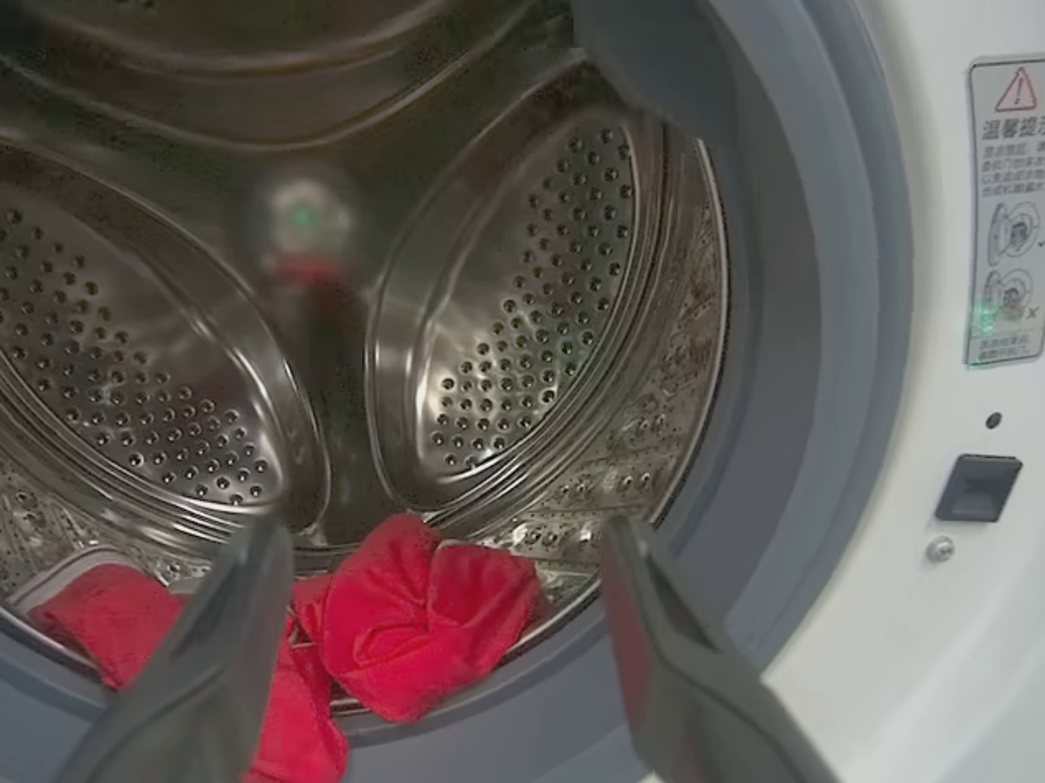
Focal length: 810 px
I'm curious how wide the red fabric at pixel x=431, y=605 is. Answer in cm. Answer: 7.6
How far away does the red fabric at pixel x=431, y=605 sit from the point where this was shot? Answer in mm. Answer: 323
